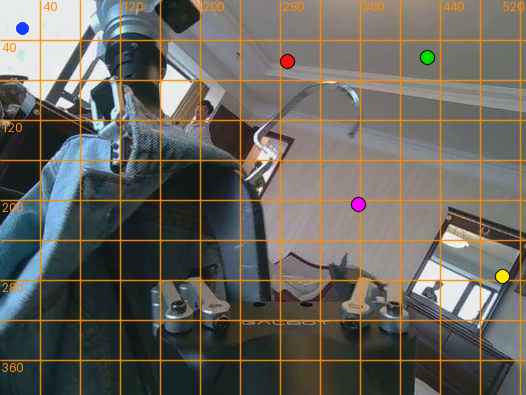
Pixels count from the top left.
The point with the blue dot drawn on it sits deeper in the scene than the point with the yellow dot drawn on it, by 0.67 m.
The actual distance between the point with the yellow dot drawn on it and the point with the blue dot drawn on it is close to 5.42 m.
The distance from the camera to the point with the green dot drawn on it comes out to 2.49 m.
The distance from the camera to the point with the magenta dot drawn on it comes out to 3.87 m.
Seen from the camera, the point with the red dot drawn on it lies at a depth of 3.78 m.
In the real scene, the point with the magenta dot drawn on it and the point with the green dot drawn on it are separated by 1.81 m, point to point.
